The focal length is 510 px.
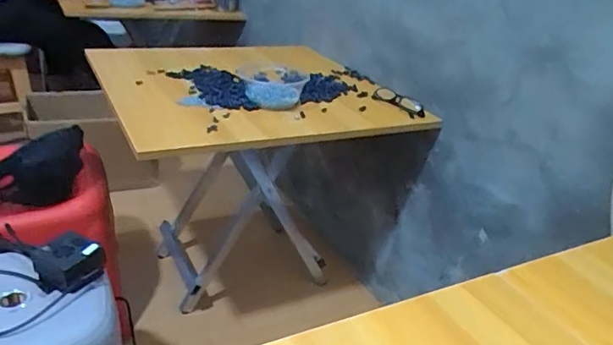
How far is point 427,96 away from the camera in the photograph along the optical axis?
106.0 cm

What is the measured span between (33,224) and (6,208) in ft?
0.17

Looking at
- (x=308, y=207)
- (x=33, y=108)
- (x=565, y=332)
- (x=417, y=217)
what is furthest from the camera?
(x=33, y=108)

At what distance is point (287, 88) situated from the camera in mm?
999

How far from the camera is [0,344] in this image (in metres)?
0.66

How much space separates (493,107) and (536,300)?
47.5 centimetres

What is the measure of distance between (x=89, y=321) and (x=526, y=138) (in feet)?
2.48

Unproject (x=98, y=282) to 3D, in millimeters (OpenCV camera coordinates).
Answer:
(-315, 166, 775)

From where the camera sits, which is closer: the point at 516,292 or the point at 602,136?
the point at 516,292

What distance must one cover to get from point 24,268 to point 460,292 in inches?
25.85

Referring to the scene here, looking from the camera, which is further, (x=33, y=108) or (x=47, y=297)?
(x=33, y=108)

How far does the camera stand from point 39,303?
0.73 meters

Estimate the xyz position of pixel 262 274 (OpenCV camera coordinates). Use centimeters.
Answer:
(-11.9, 27.2, 136.3)

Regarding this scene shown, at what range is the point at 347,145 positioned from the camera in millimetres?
1357

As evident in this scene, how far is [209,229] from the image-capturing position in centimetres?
155.4

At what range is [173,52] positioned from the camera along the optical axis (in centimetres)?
139.3

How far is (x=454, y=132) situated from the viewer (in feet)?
3.32

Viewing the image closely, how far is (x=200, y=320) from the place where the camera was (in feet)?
3.79

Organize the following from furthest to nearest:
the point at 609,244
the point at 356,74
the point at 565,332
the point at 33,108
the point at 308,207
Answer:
the point at 33,108 → the point at 308,207 → the point at 356,74 → the point at 609,244 → the point at 565,332

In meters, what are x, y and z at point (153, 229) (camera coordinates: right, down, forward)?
(-0.427, 0.160, 1.426)

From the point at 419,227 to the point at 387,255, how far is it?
0.495 feet

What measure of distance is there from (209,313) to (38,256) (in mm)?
481

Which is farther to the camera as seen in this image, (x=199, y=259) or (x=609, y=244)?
(x=199, y=259)
